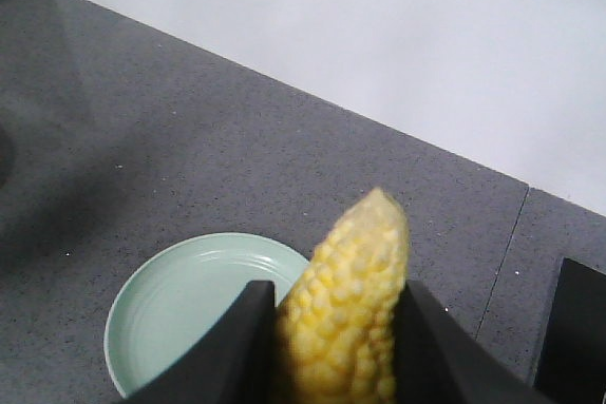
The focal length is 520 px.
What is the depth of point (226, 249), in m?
0.53
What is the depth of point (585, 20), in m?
0.55
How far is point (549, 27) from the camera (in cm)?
57.0
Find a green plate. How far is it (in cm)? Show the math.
Position in the image: (182, 290)
Endpoints: (104, 348), (277, 242)
Apparent size = sqrt((277 - 104)^2 + (348 - 242)^2) = 203 px
True size: about 18.0 cm
Depth = focal length * true size / apparent size = 520 * 18.0 / 203 = 46.1 cm
